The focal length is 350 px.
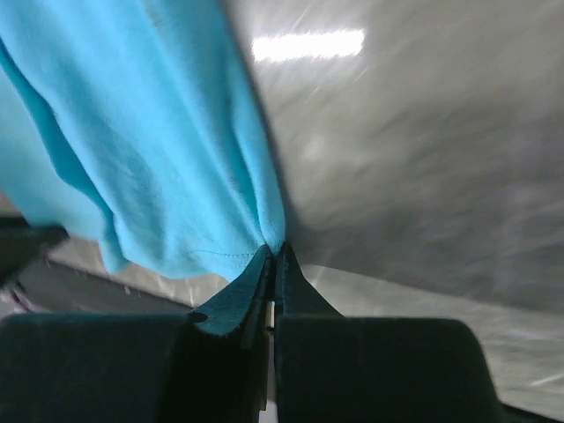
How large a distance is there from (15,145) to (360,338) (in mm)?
214

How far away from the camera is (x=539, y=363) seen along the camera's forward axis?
0.132m

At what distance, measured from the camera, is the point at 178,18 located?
0.093 metres

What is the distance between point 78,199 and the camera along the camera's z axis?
188 millimetres

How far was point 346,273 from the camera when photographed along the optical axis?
5.69 inches

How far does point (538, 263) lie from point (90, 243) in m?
0.260

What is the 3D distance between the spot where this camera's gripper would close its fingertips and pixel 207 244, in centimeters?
3.5

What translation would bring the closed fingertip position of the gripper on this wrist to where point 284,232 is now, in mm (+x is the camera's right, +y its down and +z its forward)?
(3, -10, -13)

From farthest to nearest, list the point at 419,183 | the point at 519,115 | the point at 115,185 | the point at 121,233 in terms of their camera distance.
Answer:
the point at 121,233 → the point at 115,185 → the point at 419,183 → the point at 519,115

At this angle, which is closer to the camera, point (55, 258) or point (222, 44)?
point (222, 44)

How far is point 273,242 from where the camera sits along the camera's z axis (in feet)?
0.442

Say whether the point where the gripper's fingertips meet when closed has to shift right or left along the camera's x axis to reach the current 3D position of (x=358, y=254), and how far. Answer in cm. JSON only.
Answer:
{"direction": "right", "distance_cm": 3.2}

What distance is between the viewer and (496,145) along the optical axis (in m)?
0.085

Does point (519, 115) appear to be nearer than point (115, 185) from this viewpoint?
Yes

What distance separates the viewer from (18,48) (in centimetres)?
12.6

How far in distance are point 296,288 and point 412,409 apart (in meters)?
0.066

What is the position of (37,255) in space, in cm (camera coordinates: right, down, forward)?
(-16.2, 2.9, 22.0)

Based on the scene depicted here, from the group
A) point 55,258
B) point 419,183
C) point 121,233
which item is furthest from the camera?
point 55,258

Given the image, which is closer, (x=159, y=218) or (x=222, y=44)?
(x=222, y=44)

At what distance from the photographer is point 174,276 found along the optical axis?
0.632 feet

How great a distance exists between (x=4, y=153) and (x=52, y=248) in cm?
6.9

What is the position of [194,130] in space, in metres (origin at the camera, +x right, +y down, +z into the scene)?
(-0.032, -0.027, 0.118)

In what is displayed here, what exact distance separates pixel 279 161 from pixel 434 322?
9.1cm

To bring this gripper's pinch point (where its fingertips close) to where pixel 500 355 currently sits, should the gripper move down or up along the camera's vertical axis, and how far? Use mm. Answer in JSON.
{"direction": "down", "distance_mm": 41}

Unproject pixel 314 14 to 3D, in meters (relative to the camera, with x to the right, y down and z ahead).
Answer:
(0.006, -0.047, 0.083)

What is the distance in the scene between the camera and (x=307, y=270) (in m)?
0.155

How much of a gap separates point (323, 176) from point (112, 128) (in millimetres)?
89
